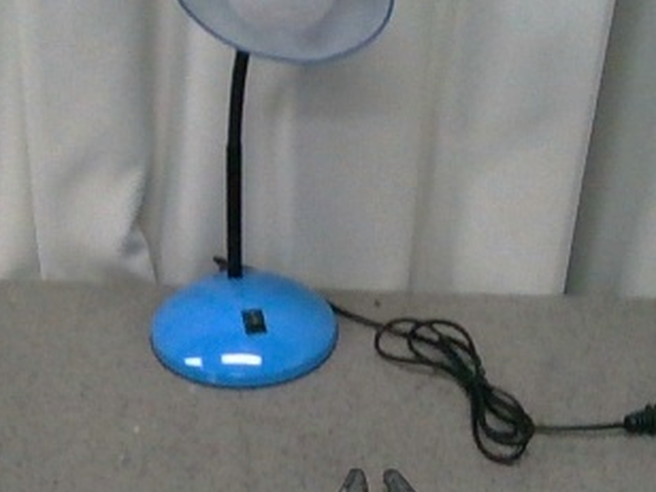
I'd like the distance from the camera to the blue desk lamp at (250, 322). Answer in centimetres. Reply in plain English.
Answer: 60.0cm, roughly.
In terms of depth, which comes first from the camera: the surface at (452, 282) or the surface at (339, 375)? Reply in plain English.
Answer: The surface at (339, 375) is in front.
For this image, determine the depth of the surface at (493, 348). Answer in centimetres. Reply in plain English.
Answer: About 63.4cm from the camera.
Is it the surface at (384, 397) or the surface at (552, 290) that's closer to the camera? Reply in plain English.
Answer: The surface at (384, 397) is closest.
For this image, determine the depth of the surface at (88, 109). Answer in centimetres. Reply in plain English.
Answer: 62.6cm or so.
